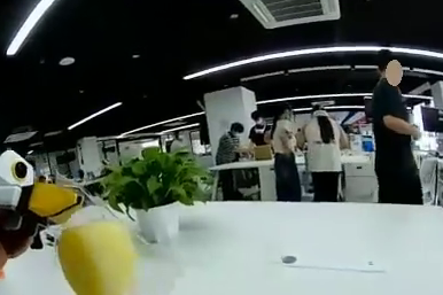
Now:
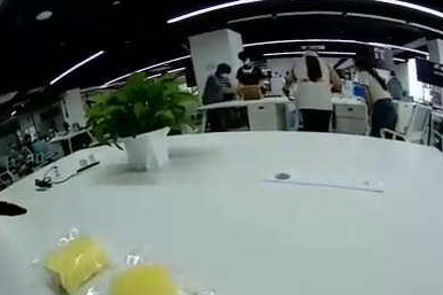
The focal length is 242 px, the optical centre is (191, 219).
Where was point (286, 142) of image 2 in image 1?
[294, 216]
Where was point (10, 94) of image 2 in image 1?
[29, 133]
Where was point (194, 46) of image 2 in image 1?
[209, 103]
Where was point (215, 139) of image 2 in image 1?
[225, 211]
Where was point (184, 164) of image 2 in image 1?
[194, 238]
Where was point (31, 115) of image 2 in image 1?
[47, 156]
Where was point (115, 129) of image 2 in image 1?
[128, 199]
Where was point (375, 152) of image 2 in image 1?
[381, 223]
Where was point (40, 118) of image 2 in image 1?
[56, 161]
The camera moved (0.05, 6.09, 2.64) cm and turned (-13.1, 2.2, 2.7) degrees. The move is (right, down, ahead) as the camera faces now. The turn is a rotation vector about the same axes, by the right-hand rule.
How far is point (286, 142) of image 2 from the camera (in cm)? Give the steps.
Match in image 1: (294, 216)
Lens distortion: too large to triangulate
Depth ≈ 81.4 cm
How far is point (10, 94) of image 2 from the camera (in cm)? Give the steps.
Match in image 1: (29, 133)
Lens distortion: too large to triangulate
Depth ≈ 422.9 cm
